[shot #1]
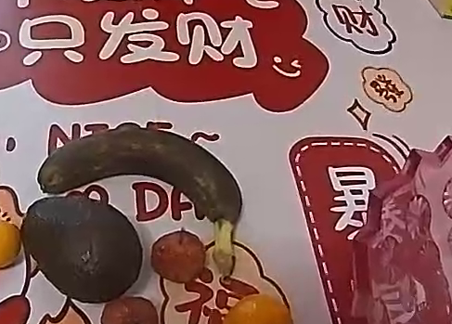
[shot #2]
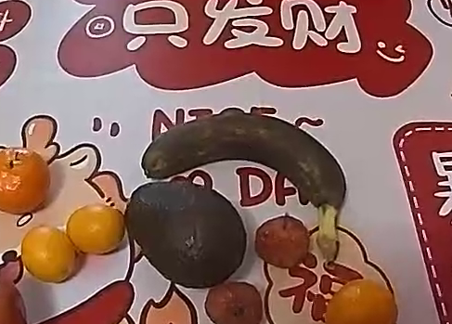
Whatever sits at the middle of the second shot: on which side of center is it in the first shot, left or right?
left
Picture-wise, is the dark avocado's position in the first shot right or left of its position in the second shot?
left
